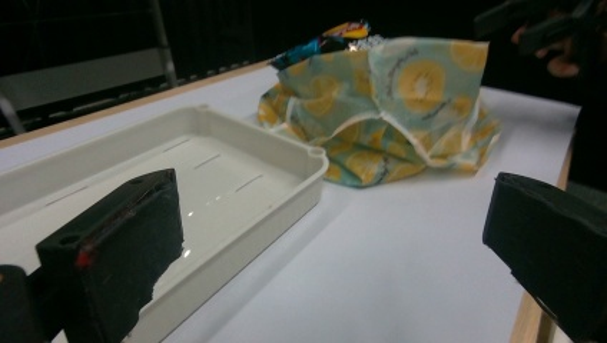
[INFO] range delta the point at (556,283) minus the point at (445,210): -214 millimetres
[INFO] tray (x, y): (236,177)
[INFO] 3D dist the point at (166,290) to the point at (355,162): 211 millimetres
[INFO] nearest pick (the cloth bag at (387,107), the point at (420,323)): the point at (420,323)
